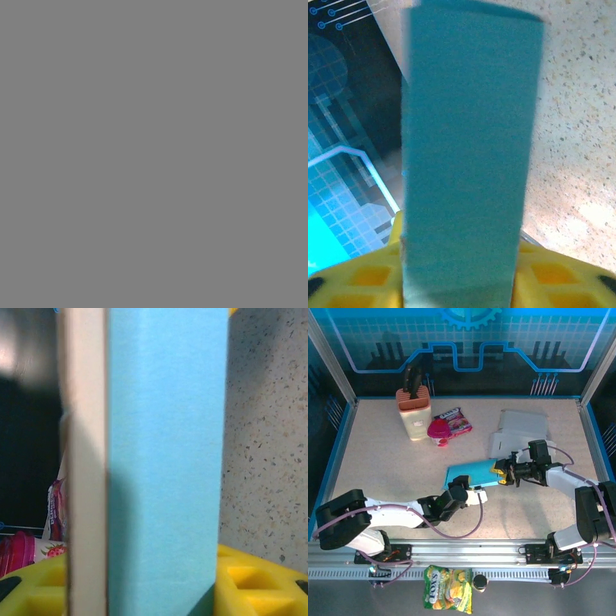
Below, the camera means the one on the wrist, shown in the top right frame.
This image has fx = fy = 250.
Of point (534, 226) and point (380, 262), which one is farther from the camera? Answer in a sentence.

Depth comparison of point (380, 262) and point (534, 226): the farther is point (534, 226).

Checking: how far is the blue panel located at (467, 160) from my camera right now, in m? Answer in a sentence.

Along the camera's viewing axis, the blue panel located at (467, 160) is 0.052 meters out.

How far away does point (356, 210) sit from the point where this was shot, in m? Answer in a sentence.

The distance between the lens and point (356, 210) is 0.757 meters.

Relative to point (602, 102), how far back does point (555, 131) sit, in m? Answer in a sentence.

Relative to the camera, point (555, 131) is deeper than point (602, 102) by 0.055 meters.

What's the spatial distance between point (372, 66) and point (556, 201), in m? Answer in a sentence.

Measured in 3D, the distance from point (372, 66) to point (556, 201) is 0.644 meters.

